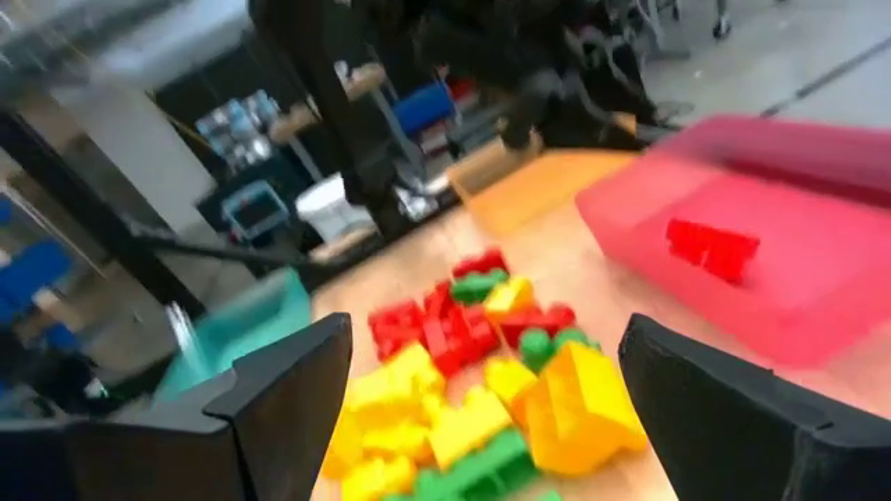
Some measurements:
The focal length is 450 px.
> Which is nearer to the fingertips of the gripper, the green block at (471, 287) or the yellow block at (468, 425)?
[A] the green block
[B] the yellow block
B
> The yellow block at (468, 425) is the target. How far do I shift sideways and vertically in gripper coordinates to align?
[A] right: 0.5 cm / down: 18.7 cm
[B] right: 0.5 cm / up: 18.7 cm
A
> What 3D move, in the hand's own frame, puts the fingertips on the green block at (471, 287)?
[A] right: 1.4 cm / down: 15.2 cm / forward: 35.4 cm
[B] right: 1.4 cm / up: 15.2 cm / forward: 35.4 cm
A
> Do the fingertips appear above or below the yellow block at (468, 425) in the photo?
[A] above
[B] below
A
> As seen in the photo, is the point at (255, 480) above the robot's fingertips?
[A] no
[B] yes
A
